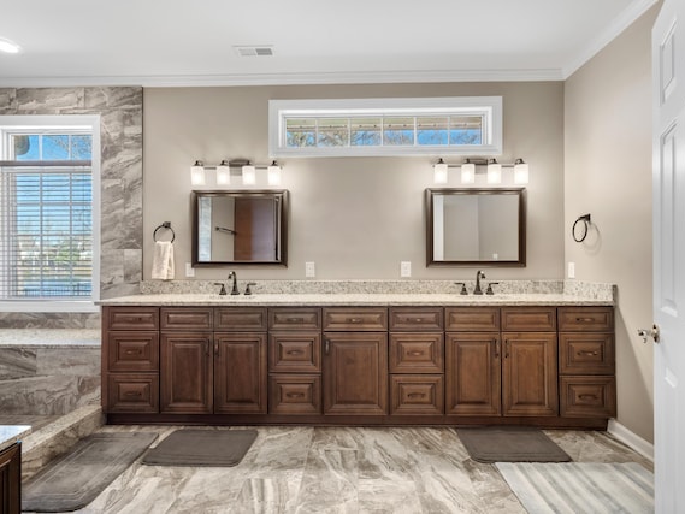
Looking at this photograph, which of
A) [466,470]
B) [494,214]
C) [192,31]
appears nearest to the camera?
[466,470]

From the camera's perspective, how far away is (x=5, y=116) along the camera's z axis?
4.00 metres

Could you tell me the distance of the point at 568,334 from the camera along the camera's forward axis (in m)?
3.24

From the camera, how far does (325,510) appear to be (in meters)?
2.24

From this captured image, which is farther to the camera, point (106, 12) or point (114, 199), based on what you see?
point (114, 199)

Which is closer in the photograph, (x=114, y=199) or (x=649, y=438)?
(x=649, y=438)

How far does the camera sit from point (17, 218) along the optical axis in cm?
408

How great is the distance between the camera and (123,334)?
132 inches

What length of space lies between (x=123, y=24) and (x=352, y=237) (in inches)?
88.0

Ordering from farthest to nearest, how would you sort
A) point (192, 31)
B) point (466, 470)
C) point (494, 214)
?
point (494, 214), point (192, 31), point (466, 470)

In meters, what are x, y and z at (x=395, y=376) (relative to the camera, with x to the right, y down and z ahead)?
(0.38, 0.85, 3.28)

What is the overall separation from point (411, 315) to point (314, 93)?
205 cm

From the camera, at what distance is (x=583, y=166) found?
3.53m

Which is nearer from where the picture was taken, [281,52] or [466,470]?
[466,470]

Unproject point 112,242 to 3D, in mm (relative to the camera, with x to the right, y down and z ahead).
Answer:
(-1976, -124, 3971)

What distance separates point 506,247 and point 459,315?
91 cm

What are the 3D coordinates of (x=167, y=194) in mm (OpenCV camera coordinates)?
(-1499, -538, 3967)

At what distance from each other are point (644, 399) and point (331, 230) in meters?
2.49

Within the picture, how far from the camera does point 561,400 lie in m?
3.23

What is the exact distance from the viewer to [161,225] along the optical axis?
3.95 m

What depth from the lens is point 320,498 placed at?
2.36m

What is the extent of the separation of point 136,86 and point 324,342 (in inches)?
107

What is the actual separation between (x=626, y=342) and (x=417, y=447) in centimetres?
156
